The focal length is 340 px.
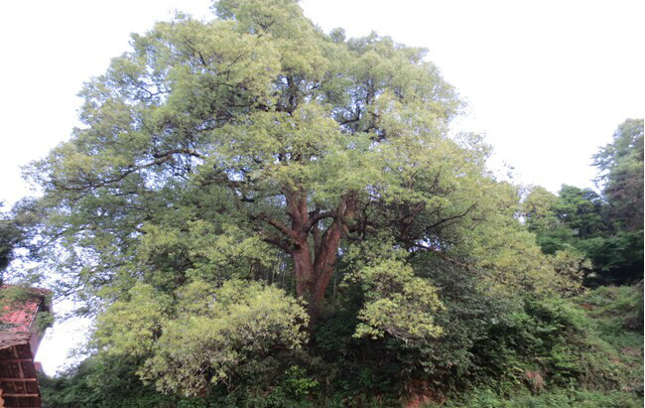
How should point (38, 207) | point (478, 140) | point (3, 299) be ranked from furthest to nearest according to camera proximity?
point (38, 207) > point (3, 299) > point (478, 140)

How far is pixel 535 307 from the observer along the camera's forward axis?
8859mm

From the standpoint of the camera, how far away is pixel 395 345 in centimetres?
773

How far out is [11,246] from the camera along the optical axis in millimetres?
11820

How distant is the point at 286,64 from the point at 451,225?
241 inches

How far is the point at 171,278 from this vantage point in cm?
795

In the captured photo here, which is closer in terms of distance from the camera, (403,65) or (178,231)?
(178,231)

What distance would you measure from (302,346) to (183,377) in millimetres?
3464

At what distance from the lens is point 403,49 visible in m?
12.0

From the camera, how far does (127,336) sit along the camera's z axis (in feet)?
19.1

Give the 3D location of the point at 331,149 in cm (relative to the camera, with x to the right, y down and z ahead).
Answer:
(22, -129, 800)

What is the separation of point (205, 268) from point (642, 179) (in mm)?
12362

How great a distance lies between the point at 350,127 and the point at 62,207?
8.85 metres

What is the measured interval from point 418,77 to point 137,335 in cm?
984

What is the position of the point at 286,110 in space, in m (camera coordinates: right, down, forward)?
(-1.10, -2.84, 10.30)

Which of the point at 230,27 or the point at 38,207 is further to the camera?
the point at 38,207

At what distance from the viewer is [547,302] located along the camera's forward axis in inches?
350

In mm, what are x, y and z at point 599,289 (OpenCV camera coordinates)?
(9191, 2828, 11227)

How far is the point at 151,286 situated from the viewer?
710 centimetres

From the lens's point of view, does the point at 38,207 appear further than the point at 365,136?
Yes

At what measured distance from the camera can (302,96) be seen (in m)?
10.5

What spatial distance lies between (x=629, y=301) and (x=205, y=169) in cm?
1179

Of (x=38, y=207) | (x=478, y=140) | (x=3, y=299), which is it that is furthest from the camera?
(x=38, y=207)
